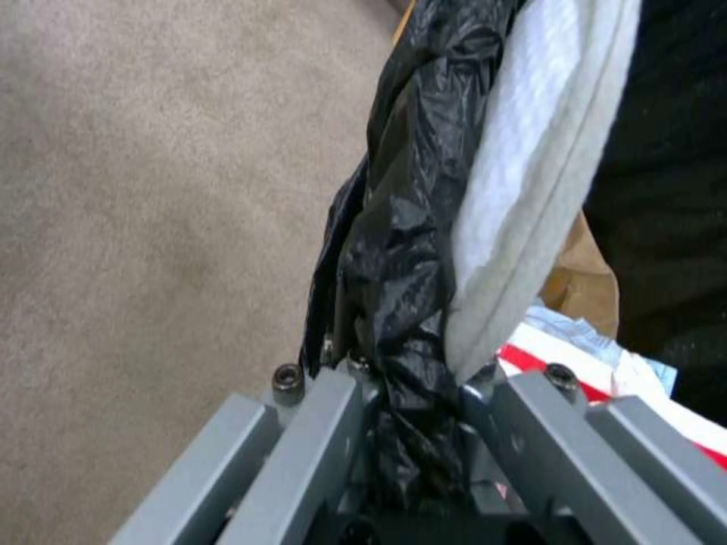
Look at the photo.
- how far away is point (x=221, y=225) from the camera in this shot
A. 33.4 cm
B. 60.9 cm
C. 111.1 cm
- B
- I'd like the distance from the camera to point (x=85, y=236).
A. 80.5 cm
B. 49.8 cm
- B
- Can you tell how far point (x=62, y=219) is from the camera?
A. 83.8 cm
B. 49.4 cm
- B
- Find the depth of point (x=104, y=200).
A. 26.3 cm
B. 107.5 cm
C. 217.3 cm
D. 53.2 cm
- D
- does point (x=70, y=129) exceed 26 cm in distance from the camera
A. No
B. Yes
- B
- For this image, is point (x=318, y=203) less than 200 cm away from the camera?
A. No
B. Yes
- B
